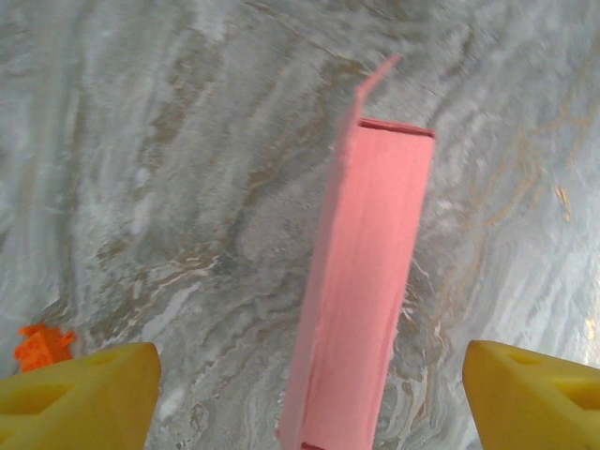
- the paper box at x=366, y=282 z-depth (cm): 16.1
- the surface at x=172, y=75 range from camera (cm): 30.5
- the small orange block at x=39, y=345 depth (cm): 30.6
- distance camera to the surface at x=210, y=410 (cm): 28.8
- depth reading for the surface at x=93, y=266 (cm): 31.8
